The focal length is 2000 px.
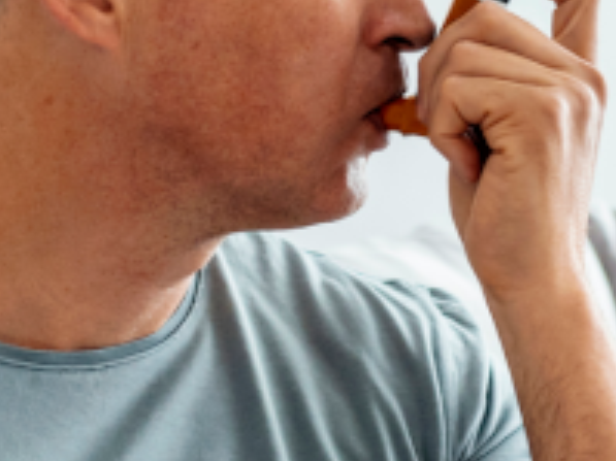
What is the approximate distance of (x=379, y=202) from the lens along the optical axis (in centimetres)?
181

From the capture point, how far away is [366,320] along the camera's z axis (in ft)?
3.81

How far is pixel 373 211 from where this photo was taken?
181cm

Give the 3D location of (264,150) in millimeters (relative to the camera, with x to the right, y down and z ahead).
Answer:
(-20, -41, 1026)

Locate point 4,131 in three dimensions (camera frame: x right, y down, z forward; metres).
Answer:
(-0.15, -0.05, 1.05)

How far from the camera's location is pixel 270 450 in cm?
108

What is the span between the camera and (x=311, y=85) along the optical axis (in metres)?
1.03

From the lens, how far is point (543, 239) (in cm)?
108

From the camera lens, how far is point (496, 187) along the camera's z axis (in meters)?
1.07

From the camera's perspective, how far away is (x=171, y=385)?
1.07 metres

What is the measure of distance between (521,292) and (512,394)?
0.17 metres

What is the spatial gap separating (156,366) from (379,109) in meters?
0.18

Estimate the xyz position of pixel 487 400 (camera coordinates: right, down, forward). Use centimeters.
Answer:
(11, 10, 119)

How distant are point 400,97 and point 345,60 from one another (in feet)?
0.21

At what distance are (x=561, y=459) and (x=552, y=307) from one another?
0.08m

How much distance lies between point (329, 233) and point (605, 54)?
1.27 feet

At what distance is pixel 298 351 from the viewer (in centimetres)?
113

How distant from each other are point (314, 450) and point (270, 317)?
3.3 inches
